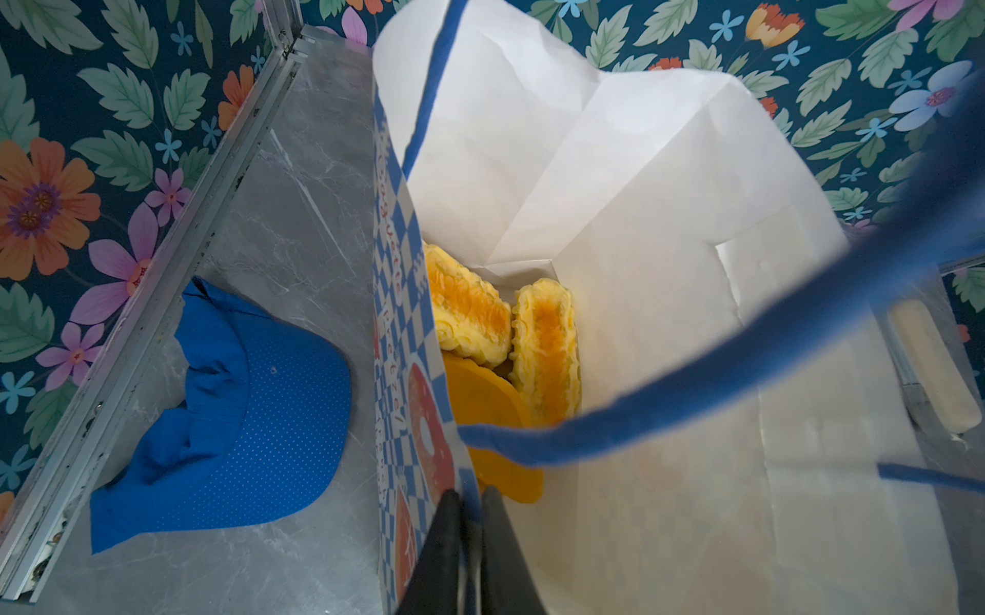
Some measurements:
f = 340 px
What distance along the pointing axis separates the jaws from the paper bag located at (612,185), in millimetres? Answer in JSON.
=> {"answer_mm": 180}
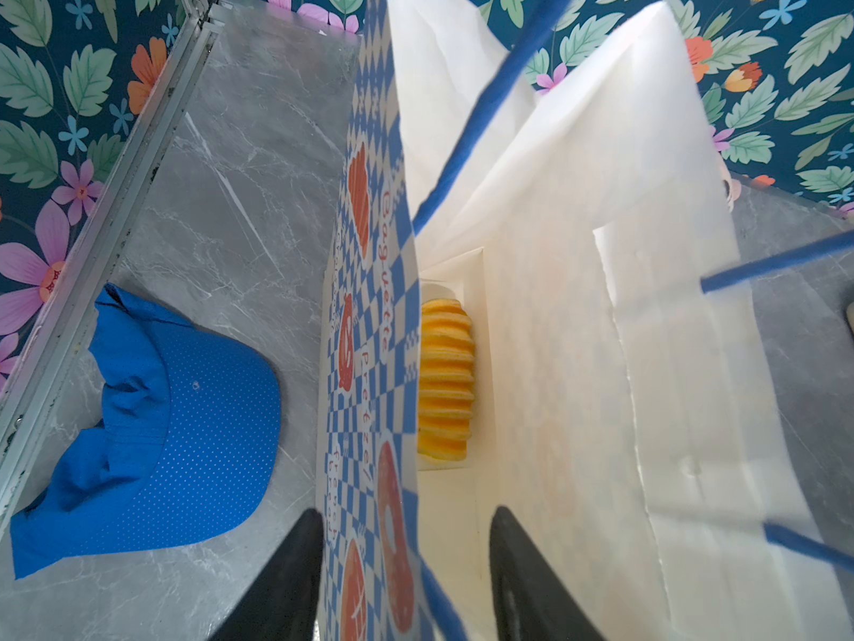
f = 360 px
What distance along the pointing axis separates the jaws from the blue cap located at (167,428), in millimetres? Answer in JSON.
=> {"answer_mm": 156}
